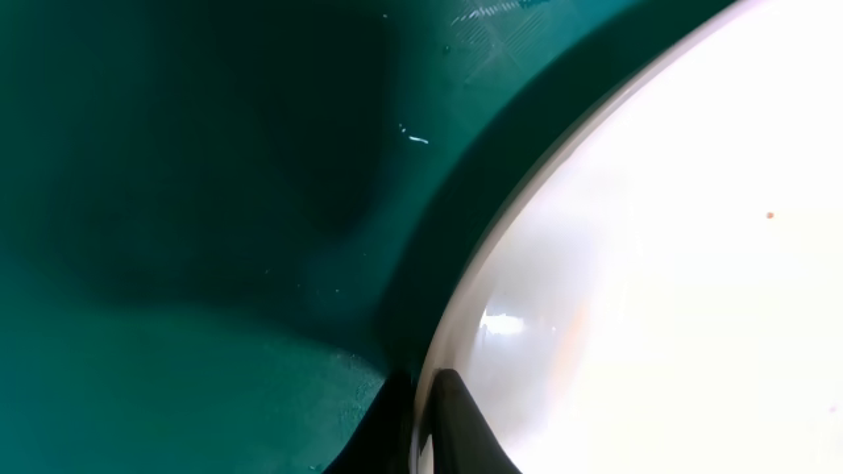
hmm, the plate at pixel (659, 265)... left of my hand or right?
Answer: right
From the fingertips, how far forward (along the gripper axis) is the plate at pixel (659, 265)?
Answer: approximately 6 mm
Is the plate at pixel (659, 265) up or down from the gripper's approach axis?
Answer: up
